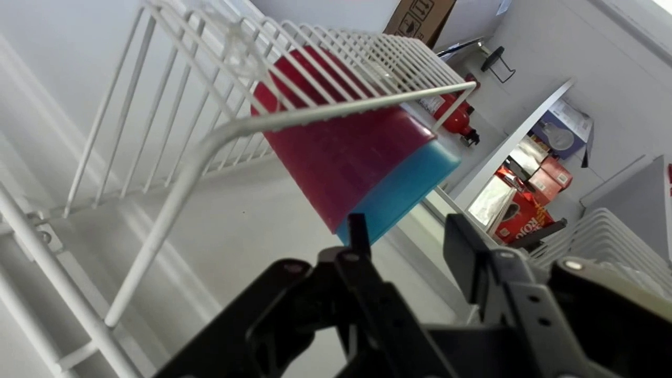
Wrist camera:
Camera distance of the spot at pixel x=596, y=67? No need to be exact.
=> 47 inches.
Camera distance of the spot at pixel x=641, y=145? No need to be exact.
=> 47 inches.
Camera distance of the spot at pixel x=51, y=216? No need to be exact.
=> 8 inches.
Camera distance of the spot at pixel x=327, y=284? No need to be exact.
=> 5 inches.
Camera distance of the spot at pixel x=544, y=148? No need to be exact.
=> 40 inches.
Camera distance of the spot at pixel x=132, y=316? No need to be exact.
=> 7 inches.
